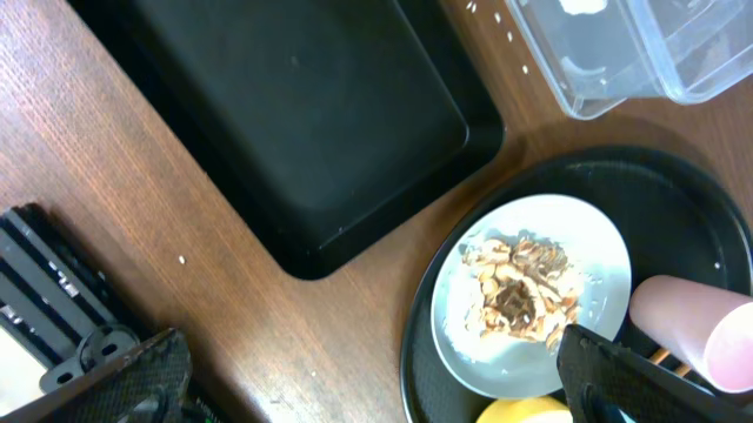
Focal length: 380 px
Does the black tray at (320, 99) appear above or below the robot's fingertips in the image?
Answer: above
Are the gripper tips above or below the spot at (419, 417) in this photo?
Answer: above
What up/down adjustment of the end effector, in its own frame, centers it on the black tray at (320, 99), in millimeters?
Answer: up 23 millimeters
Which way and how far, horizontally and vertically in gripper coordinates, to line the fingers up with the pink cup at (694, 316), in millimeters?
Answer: right 255 millimeters, then down 136 millimeters
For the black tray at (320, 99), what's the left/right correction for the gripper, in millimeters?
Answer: left 43 millimeters
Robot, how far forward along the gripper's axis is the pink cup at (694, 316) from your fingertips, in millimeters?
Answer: roughly 166 millimeters
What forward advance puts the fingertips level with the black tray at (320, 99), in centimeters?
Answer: roughly 22.2 centimeters
